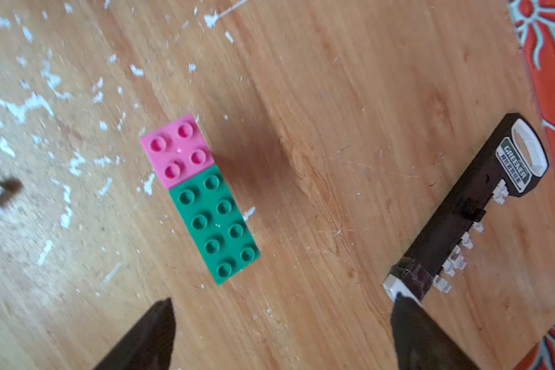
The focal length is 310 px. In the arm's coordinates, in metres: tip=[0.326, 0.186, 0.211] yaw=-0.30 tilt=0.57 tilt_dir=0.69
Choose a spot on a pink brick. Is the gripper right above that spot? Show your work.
Pink brick: at (176, 147)
Spot straight below the gripper: (233, 230)
Gap right in the picture ≈ -0.032 m
Gap up in the picture ≈ 0.048 m
Picture right, in the arm's axes = (cos(yaw), sin(yaw)) = (cos(-0.30), sin(-0.30)) = (0.955, -0.296)
Picture up, in the arm's axes = (-sin(yaw), cos(yaw)) = (0.296, 0.955)
Move = gap right × picture right + gap up × picture up = -0.032 × (0.955, -0.296) + 0.048 × (0.296, 0.955) = (-0.016, 0.055) m
New position = tip + move = (0.326, 0.186) + (-0.016, 0.055) = (0.310, 0.241) m
Distance to move = √((-0.016)² + 0.055²) = 0.057 m
Lined up (within 0.02 m)? 0.057 ≥ 0.02, so no
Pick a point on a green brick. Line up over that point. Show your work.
Green brick: at (204, 200)
Spot straight below the gripper: (233, 230)
Gap right in the picture ≈ -0.017 m
Gap up in the picture ≈ 0.018 m
Picture right, in the arm's axes = (cos(yaw), sin(yaw)) = (cos(-0.30), sin(-0.30)) = (0.955, -0.296)
Picture up, in the arm's axes = (-sin(yaw), cos(yaw)) = (0.296, 0.955)
Move = gap right × picture right + gap up × picture up = -0.017 × (0.955, -0.296) + 0.018 × (0.296, 0.955) = (-0.011, 0.022) m
New position = tip + move = (0.326, 0.186) + (-0.011, 0.022) = (0.315, 0.208) m
Distance to move = √((-0.011)² + 0.022²) = 0.025 m
Lined up before the move (within 0.02 m)? 0.025 ≥ 0.02, so no
